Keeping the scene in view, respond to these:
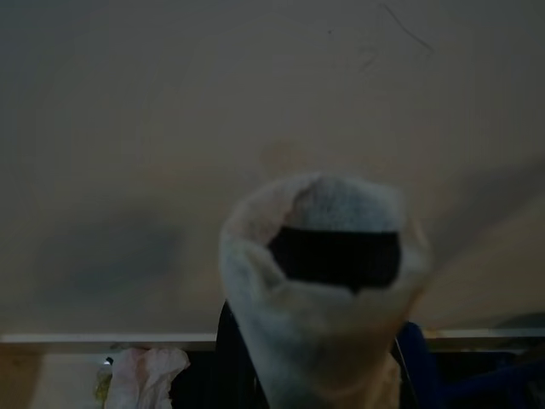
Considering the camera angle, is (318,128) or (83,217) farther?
(83,217)

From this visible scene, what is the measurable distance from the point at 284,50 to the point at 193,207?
0.625 ft

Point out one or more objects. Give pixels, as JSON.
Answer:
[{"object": "white-tipped broom handle", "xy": [319, 282]}]

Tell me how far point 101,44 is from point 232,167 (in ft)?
0.469

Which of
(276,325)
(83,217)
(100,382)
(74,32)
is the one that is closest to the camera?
(276,325)

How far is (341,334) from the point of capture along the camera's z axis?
0.061m

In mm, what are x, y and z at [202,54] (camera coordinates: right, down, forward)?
(-53, -108, 253)

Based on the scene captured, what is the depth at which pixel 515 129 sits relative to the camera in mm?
301

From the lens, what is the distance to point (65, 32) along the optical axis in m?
0.240

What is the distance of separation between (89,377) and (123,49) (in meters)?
0.621

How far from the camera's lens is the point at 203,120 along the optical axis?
0.294 m

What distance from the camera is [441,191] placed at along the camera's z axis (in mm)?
357

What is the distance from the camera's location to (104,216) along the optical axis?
38.4 centimetres

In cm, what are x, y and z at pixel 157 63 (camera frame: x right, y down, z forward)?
(-8.7, -10.3, 25.8)

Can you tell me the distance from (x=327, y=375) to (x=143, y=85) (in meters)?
0.266

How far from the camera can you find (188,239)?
41.3cm

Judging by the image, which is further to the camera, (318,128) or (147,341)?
(147,341)

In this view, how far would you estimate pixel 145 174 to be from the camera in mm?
338
